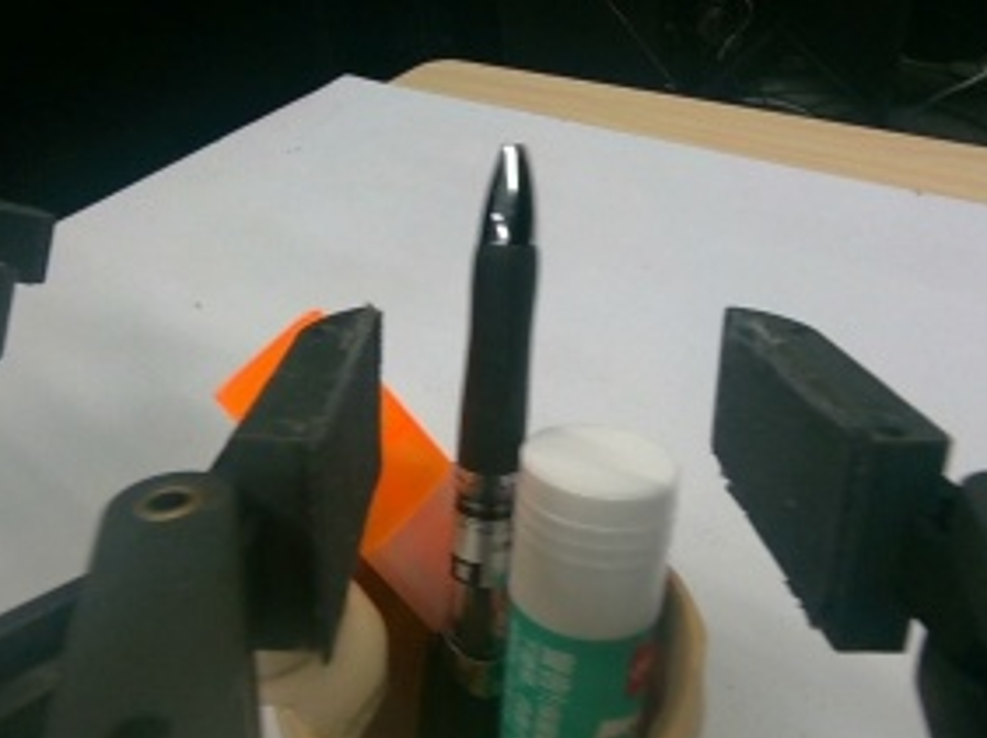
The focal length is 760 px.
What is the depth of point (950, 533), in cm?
6.6
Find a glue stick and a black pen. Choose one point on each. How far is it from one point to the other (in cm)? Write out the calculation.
Glue stick: pixel (600, 477), depth ≈ 11.6 cm
Black pen: pixel (495, 382), depth ≈ 12.5 cm
Gap in the image plane ≈ 2.1 cm
Depth gap = 12.5 - 11.6 = 0.9 cm
Straight-line distance = sqrt(gap in the image plane^2 + depth gap^2) = sqrt(2.1^2 + 0.9^2) = 2.3 cm
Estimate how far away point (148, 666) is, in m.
0.050
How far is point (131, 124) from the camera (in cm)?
102.2
